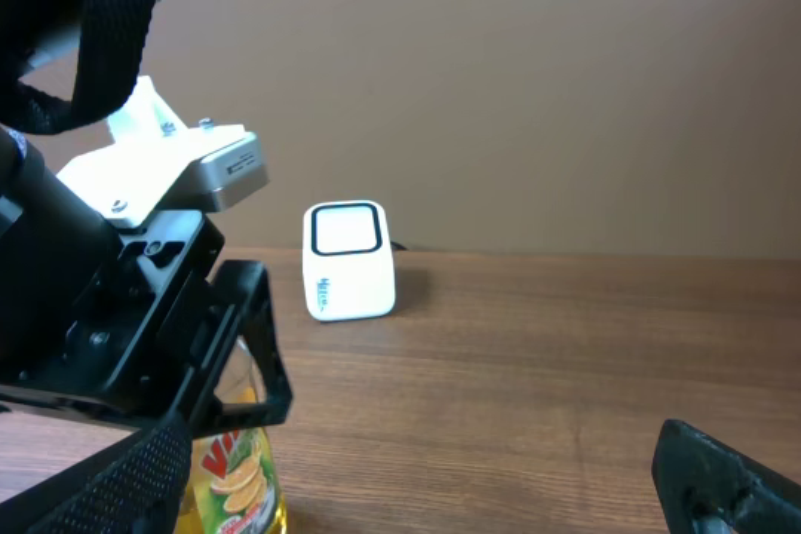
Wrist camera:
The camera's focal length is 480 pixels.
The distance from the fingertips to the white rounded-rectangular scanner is 16.6 inches.
